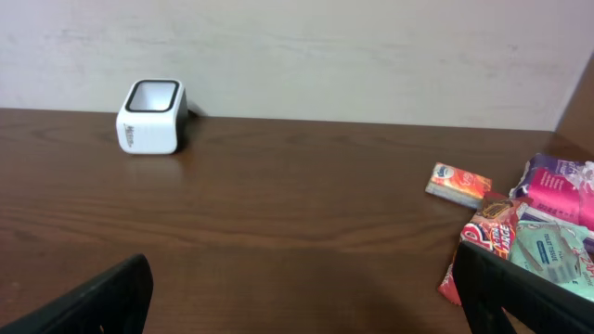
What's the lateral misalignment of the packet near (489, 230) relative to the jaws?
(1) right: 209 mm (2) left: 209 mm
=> 1
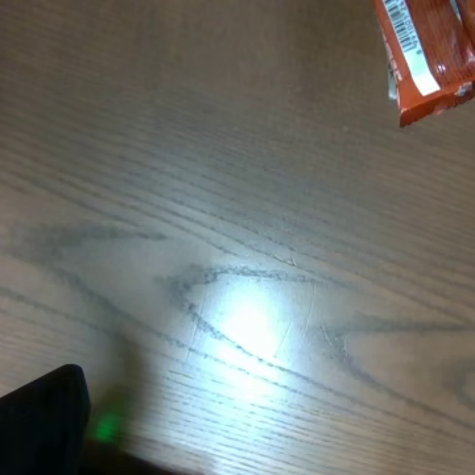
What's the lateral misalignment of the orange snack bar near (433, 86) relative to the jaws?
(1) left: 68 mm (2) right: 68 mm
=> 2
